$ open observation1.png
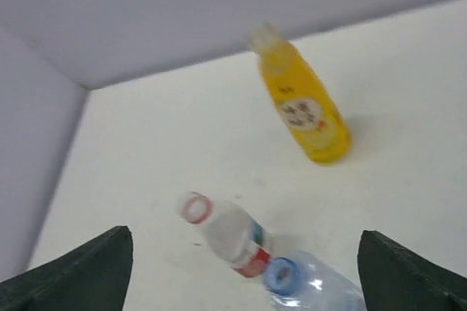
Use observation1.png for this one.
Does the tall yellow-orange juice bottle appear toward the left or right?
right
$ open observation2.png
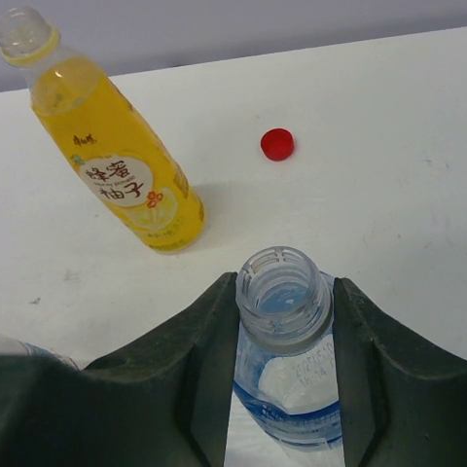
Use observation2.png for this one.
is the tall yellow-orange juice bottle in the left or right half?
left
